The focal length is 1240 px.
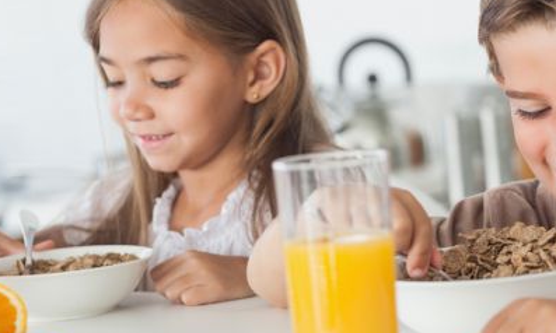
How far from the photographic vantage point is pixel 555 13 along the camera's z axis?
1324 mm

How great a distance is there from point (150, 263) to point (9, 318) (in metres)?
0.83

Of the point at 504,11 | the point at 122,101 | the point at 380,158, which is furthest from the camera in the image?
the point at 122,101

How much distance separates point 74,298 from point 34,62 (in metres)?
3.64

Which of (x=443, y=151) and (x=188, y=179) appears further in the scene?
(x=443, y=151)

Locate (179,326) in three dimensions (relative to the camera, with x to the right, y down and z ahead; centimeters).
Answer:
(-11, 17, 134)

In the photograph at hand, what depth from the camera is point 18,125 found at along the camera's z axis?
494cm

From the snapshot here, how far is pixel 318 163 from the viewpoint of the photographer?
0.87 m

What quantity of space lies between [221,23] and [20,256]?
523 mm

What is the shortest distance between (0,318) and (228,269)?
0.44 m

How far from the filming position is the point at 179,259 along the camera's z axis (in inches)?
60.2

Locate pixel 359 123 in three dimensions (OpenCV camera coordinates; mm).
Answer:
(271, -143, 4130)

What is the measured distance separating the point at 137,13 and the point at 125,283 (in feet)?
1.78

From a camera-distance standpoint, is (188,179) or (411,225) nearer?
(411,225)

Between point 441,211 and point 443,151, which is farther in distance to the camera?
point 443,151

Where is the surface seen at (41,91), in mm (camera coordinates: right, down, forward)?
(-938, -297, 4974)

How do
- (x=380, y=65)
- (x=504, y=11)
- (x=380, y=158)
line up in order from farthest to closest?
1. (x=380, y=65)
2. (x=504, y=11)
3. (x=380, y=158)

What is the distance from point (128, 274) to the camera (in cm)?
146

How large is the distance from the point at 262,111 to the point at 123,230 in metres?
0.36

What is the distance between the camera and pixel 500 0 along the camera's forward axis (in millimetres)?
1367

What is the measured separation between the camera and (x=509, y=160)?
4.07 meters

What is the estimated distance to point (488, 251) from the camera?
118cm

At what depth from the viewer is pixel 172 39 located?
1.85m
